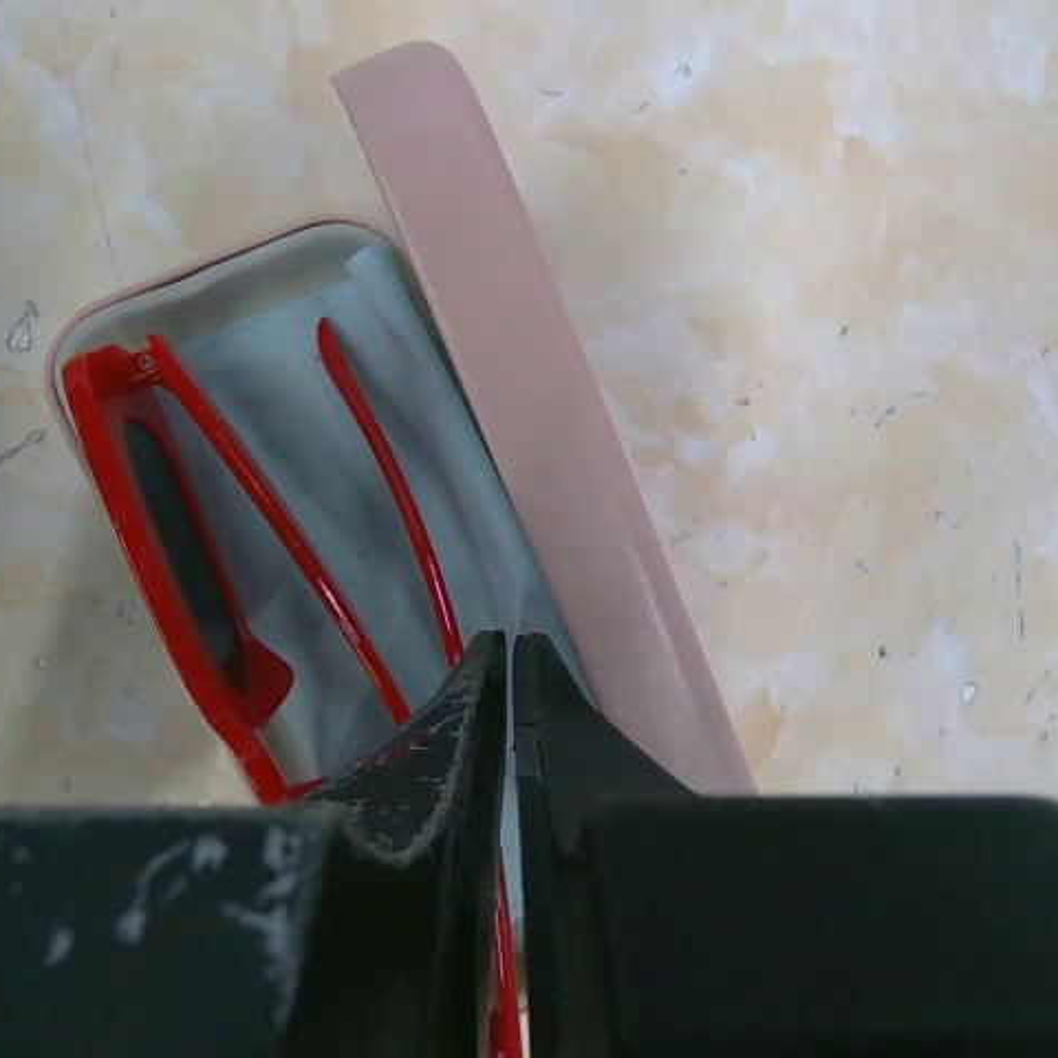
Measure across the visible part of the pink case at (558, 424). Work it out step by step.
Real size ≈ 1.4 cm
Edge pixels: (491, 452), (604, 406)
Apparent size = √((604 - 491)² + (452 - 406)²) = 122 px
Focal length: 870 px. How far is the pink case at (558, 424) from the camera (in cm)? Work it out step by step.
Depth = focal length · real size / apparent size = 870 · 1.4 / 122 = 10.0 cm
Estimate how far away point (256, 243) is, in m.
0.17
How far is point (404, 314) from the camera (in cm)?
15.7
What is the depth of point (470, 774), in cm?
8.9
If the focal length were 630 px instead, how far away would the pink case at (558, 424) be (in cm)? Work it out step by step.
Depth = focal length · real size / apparent size = 630 · 1.4 / 122 = 7.2 cm
